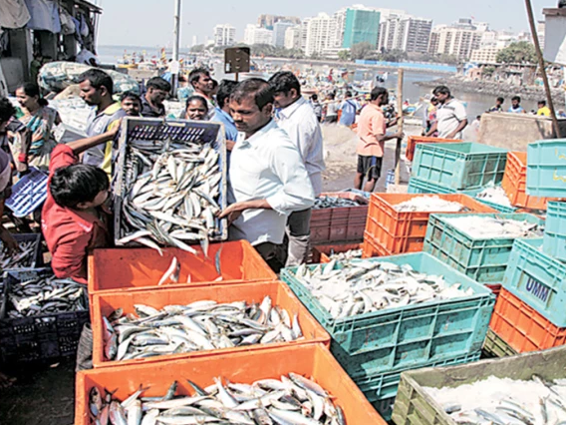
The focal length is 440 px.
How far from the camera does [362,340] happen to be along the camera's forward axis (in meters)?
2.74

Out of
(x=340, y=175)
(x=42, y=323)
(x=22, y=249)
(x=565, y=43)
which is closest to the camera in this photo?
(x=42, y=323)

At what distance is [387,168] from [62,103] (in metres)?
8.79

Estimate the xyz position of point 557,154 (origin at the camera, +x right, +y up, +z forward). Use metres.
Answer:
(2.22, 0.47, 3.55)

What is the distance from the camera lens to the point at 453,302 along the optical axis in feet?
9.74

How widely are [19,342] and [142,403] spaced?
6.49 feet

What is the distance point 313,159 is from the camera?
4.73 m

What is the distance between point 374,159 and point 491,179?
2505 mm

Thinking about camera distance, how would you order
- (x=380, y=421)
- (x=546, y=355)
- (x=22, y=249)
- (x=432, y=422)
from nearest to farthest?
1. (x=380, y=421)
2. (x=432, y=422)
3. (x=546, y=355)
4. (x=22, y=249)

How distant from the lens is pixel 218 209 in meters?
3.62

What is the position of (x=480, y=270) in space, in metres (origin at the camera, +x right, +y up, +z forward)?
(1.88, -0.55, 4.18)

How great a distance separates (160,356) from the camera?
2.28 m

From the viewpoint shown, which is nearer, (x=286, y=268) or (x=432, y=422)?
(x=432, y=422)

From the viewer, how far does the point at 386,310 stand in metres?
2.75

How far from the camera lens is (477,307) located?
3.05 metres

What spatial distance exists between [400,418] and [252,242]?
1754 millimetres

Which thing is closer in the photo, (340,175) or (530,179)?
(530,179)

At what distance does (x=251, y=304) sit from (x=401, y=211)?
2.53m

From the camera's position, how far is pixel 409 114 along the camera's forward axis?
29.7 metres

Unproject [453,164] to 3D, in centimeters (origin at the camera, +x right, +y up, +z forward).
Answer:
(242, 68, 622)

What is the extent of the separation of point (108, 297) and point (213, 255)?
95cm

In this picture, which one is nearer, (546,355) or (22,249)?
(546,355)

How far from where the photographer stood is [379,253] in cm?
529
